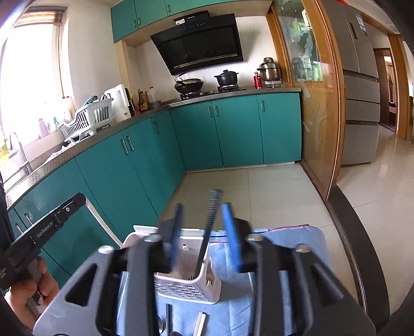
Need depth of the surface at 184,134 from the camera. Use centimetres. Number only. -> 157.9
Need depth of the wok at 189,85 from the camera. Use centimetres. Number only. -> 146.3
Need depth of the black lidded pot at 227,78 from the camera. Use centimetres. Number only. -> 142.4
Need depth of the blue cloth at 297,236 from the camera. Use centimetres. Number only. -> 31.1
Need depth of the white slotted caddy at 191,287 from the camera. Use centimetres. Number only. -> 17.5
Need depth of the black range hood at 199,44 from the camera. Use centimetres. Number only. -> 134.9
